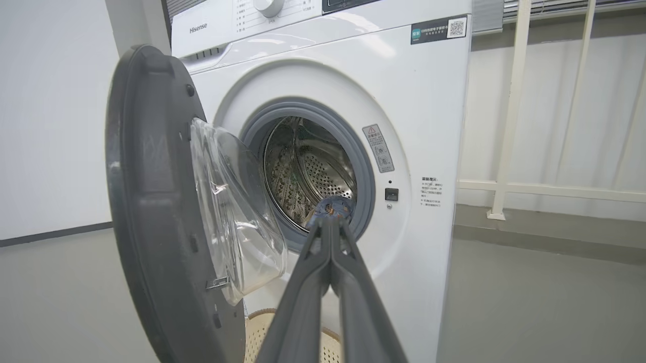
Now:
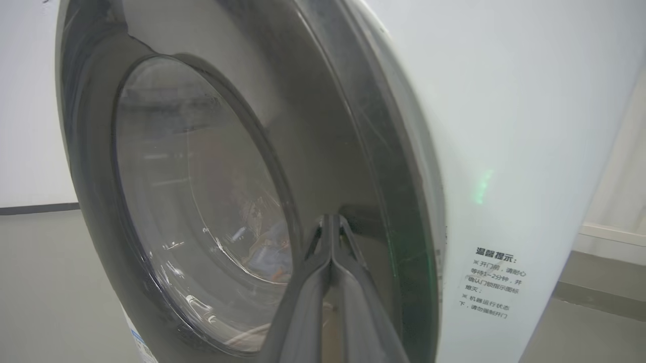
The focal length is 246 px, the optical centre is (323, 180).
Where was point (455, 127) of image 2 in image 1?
[410, 137]
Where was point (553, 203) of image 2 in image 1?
[443, 158]
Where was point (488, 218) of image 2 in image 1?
[425, 166]
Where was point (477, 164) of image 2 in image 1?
[418, 148]
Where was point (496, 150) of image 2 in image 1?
[423, 143]
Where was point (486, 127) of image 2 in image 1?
[419, 136]
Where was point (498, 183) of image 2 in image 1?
[426, 154]
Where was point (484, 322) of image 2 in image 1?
[431, 206]
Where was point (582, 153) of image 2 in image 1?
[448, 141]
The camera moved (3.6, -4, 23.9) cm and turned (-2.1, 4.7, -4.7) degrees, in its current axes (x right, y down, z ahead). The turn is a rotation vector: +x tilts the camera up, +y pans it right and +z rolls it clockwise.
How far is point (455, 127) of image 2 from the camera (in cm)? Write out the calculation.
Same point in image 1: (410, 137)
Lens distortion: small
With the camera's turn undone = (410, 137) rotated by (2.1, -4.7, 4.7) degrees = (392, 135)
Parallax in x = 392 − 455 = -63 px
Pixels from centre = 392 − 323 = 69 px
Depth = (focal length × move right − pixels from centre × move ahead) ÷ parallax = (246 × 3.6 − 69 × 23.9) ÷ (-63) = (885.6 − 1649.1) ÷ (-63) = -763.5 ÷ (-63) = 12.1 cm
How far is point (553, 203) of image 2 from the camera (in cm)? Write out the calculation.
Same point in image 1: (443, 158)
Lens distortion: small
With the camera's turn undone = (443, 158) rotated by (2.1, -4.7, 4.7) degrees = (421, 159)
Parallax in x = 421 − 553 = -132 px
Pixels from centre = 421 − 323 = 98 px
Depth = (focal length × move right − pixels from centre × move ahead) ÷ parallax = (246 × 3.6 − 98 × 23.9) ÷ (-132) = (885.6 − 2342.2) ÷ (-132) = -1456.6 ÷ (-132) = 11.0 cm
